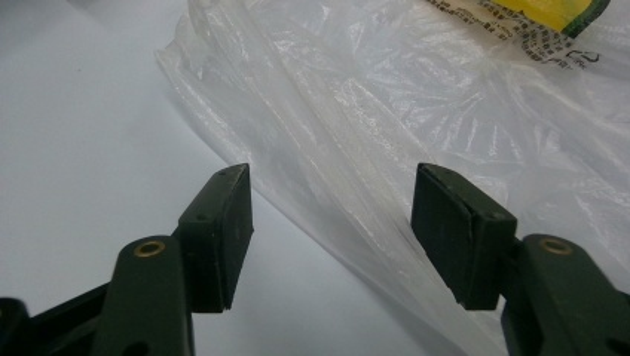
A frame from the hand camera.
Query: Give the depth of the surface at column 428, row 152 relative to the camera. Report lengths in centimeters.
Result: 15.7 centimeters
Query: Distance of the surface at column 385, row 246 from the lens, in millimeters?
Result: 140 millimeters
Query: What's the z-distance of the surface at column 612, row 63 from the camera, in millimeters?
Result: 159 millimeters
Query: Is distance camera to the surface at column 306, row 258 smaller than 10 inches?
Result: Yes
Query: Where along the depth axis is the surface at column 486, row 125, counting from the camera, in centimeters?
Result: 15.8 centimeters
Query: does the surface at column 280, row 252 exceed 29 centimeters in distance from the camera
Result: No
